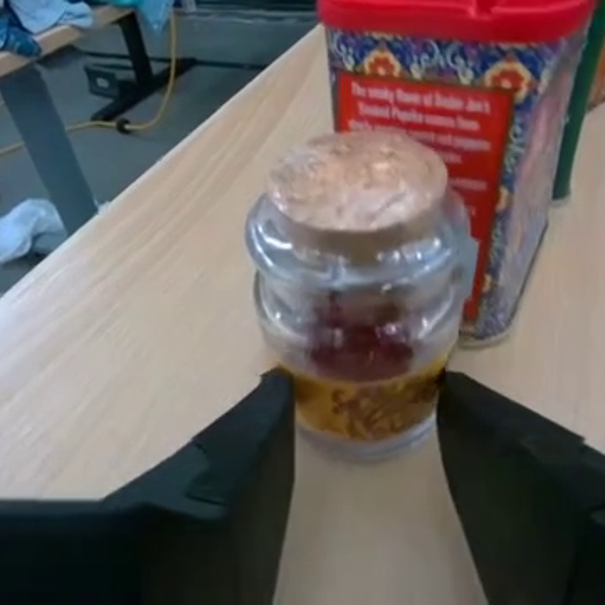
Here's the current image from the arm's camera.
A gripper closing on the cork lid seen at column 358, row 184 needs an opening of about 2.9 centimeters.
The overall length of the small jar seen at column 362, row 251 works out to 6.6 centimeters.
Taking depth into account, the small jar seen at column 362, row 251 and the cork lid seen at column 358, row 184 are 1.2 centimeters apart.
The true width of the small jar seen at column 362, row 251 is 3.9 centimeters.
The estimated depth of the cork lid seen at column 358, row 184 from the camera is 8.9 centimeters.
